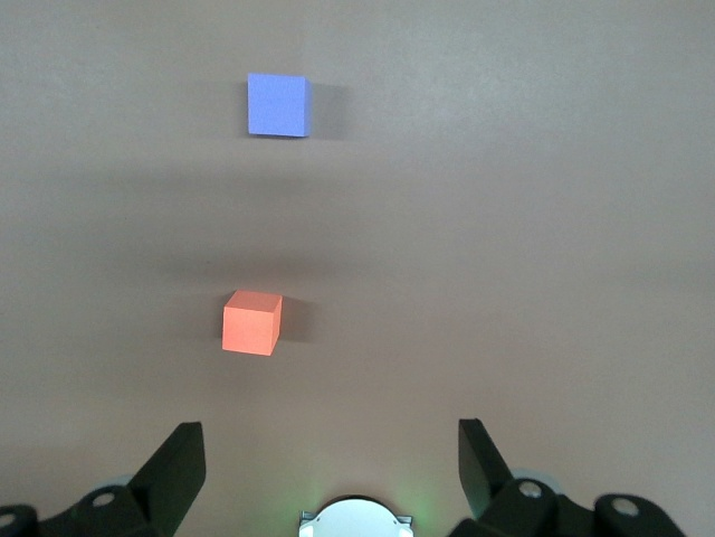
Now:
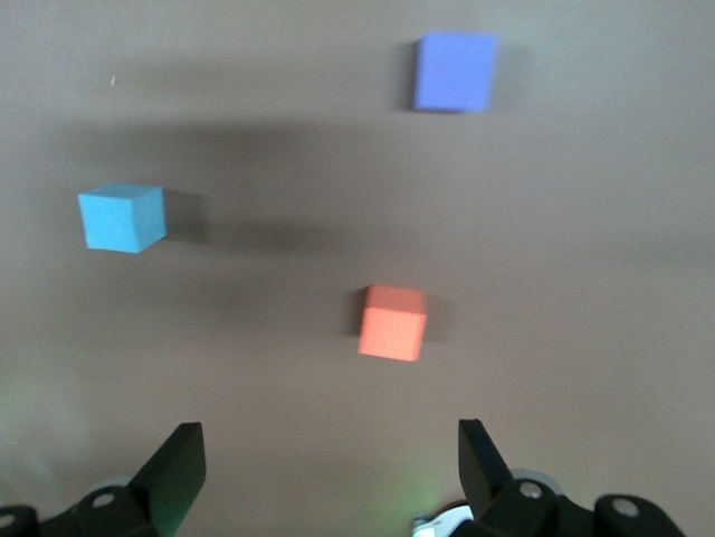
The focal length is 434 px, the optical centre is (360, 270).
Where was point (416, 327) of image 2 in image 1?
[272, 324]
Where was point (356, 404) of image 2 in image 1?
[236, 404]
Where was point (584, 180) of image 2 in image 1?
[408, 196]
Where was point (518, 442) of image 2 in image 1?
[387, 434]
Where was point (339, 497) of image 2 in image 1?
[229, 499]
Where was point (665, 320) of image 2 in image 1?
[493, 315]
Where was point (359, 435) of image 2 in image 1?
[242, 435]
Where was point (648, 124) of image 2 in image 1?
[451, 150]
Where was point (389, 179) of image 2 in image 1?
[245, 196]
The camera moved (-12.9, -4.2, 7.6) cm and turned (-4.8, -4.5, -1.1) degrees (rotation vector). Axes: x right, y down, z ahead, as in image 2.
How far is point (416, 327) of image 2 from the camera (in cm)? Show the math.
In image 1: (272, 324)
Lens distortion: small
Corrected for the turn = (272, 324) rotated by (4.8, 4.5, 1.1) degrees = (307, 286)
Shift in x = 307 − 416 = -109 px
Pixels from centre = 307 − 360 = -53 px
Depth = (focal length × move right − pixels from centre × move ahead) / shift = (434 × (-12.9) − (-53) × 7.6) / (-109) = (-5598.6 − (-402.8)) / (-109) = -5195.8 / (-109) = 47.7 cm
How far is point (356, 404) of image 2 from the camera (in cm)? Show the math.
In image 1: (236, 404)
Lens distortion: small
Corrected for the turn = (236, 404) rotated by (4.8, 4.5, 1.1) degrees = (272, 361)
Shift in x = 272 − 356 = -84 px
Pixels from centre = 272 − 360 = -88 px
Depth = (focal length × move right − pixels from centre × move ahead) / shift = (434 × (-12.9) − (-88) × 7.6) / (-84) = (-5598.6 − (-668.8)) / (-84) = -4929.8 / (-84) = 58.7 cm
